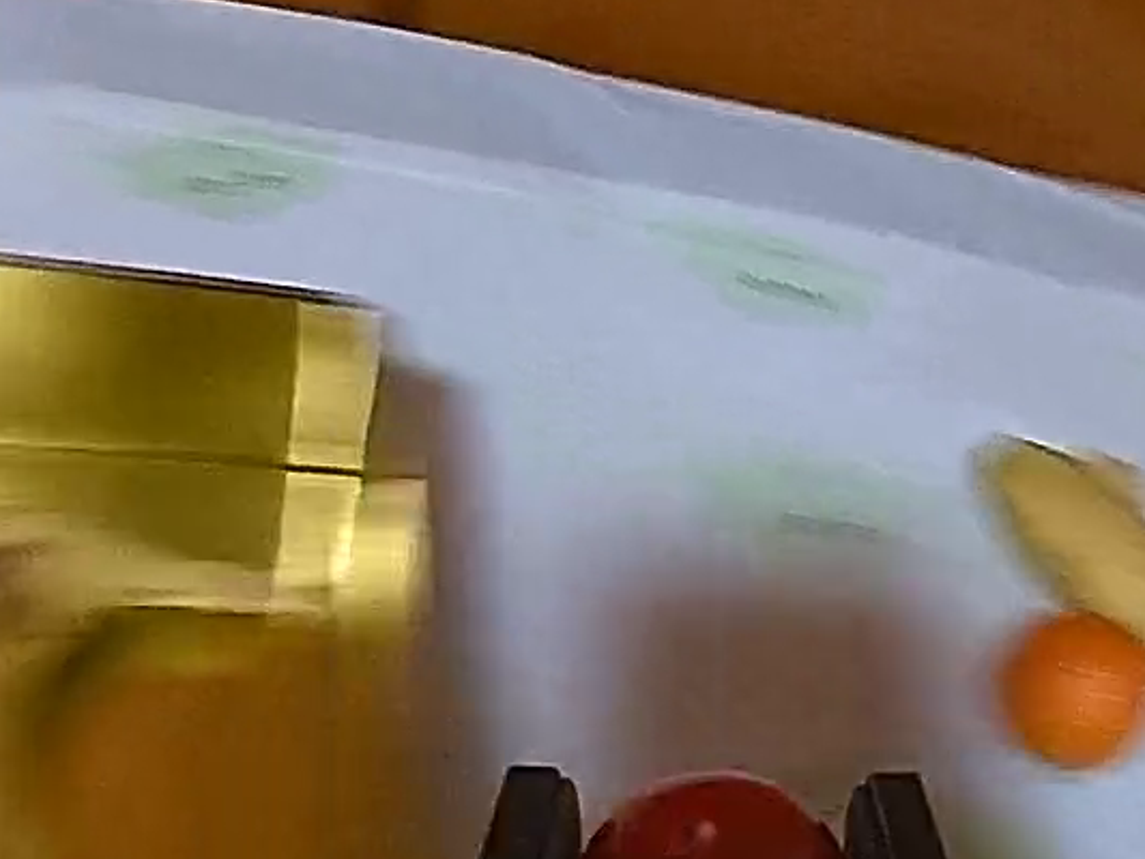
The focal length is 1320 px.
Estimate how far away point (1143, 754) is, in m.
0.32
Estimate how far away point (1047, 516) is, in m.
0.33
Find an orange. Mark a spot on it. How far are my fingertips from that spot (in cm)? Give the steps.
Where the fingertips would meet: at (702, 804), depth: about 13.1 cm
Orange: at (1079, 683), depth: about 28.8 cm
Forward = object depth - fingertip depth = 28.8 - 13.1 = 15.7 cm
Right of the fingertips: about 8.5 cm
Down from the fingertips: about 1.6 cm
Total distance = sqrt(forward^2 + right^2 + down^2) = sqrt(15.7^2 + 8.5^2 + 1.6^2) = 17.9 cm
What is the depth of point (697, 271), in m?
0.40
